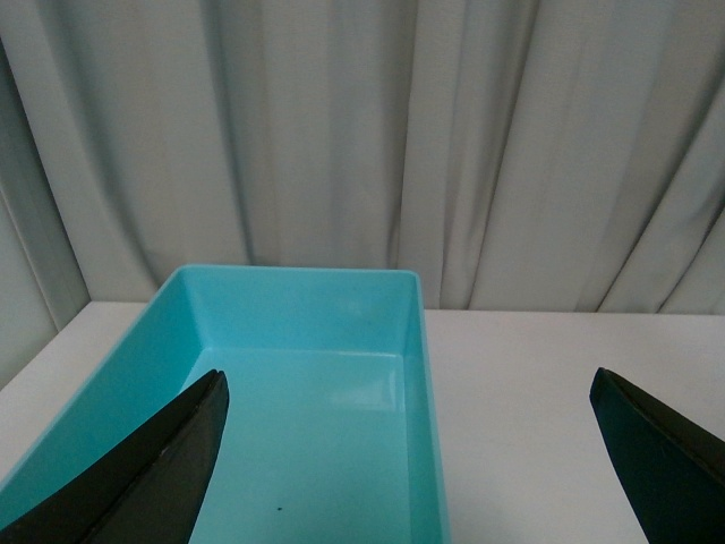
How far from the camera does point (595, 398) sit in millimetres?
101

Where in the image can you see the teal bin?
(307, 312)

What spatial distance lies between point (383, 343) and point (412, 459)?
0.505 feet

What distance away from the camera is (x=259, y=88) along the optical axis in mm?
433

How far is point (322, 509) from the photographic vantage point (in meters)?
0.339

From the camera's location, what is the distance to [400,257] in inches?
20.67

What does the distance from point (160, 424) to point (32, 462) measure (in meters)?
0.253

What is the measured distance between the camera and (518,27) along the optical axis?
1.340ft

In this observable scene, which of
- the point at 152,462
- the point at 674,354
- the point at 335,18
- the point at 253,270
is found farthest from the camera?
the point at 674,354

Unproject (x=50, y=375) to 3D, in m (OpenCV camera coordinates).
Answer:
(-0.324, 0.101, 0.466)

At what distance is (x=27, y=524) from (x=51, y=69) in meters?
0.478

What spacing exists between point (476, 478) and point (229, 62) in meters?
0.430

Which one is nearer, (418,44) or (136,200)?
(418,44)

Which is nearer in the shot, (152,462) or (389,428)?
(152,462)

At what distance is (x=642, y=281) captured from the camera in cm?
54.7

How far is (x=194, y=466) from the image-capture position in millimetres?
84

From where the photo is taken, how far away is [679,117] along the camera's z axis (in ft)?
1.452

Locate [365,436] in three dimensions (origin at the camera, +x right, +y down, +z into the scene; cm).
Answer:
(0.3, 13.9, 39.7)
